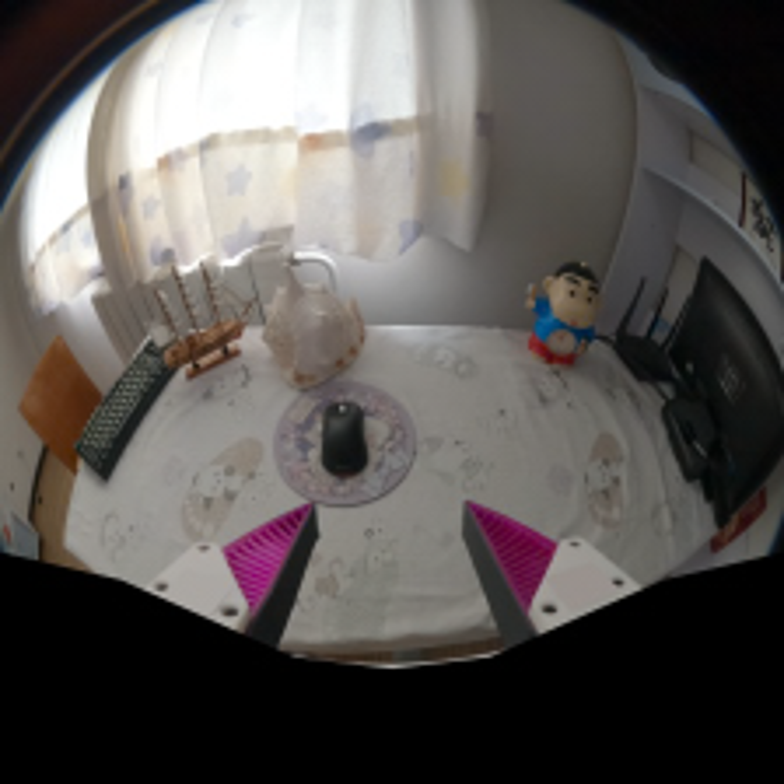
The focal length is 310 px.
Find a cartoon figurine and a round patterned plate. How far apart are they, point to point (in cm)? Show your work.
Cartoon figurine: at (568, 302), depth ≈ 48.2 cm
Round patterned plate: at (390, 435), depth ≈ 47.7 cm
Difference across the image ≈ 40.3 cm
Depth difference = 48.2 − 47.7 = 0.5 cm
Distance = √(difference across the image² + depth difference²) = √(40.3² + 0.5²) = 40.3 cm
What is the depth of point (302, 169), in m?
0.51
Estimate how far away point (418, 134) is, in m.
0.49
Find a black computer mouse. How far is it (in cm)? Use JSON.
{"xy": [344, 446], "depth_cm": 42.9}
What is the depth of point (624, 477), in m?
0.42
